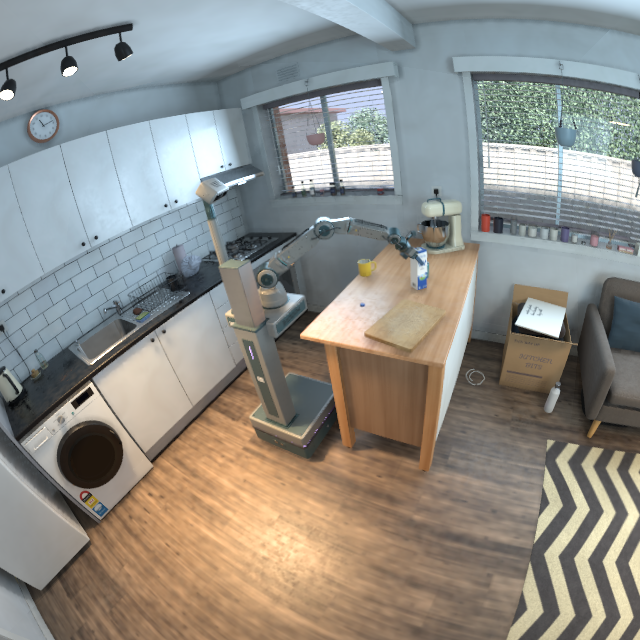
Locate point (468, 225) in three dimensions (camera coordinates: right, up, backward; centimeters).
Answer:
(112.9, 71.8, -225.4)

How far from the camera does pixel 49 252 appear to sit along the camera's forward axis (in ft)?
4.829

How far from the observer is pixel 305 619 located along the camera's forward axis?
1110 millimetres

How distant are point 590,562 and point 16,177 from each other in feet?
12.316

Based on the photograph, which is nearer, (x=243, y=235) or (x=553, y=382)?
(x=553, y=382)

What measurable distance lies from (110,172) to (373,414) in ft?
7.334

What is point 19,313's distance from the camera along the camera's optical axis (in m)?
1.552

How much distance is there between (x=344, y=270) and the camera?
308.3cm

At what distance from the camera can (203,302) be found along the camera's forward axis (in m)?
2.295

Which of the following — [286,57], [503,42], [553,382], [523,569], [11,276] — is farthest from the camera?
[286,57]

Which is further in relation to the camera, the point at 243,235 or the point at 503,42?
the point at 243,235

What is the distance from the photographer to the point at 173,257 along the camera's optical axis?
265.2cm

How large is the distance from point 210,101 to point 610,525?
4492 millimetres

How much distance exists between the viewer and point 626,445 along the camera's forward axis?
141.4 cm

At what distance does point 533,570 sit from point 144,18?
10.606 feet

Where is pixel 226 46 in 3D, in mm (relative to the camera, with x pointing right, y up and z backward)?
(-641, 1874, -1639)

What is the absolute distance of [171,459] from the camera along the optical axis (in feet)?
6.831

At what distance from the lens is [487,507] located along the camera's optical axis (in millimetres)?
1450

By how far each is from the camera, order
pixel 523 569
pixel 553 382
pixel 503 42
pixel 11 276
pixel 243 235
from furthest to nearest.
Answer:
pixel 243 235
pixel 553 382
pixel 503 42
pixel 11 276
pixel 523 569

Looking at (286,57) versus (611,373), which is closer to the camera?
(611,373)

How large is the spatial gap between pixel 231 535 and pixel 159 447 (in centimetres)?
93.3

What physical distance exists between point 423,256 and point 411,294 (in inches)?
8.65

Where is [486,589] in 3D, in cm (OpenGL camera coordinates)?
(80.4, -130.2, -106.2)
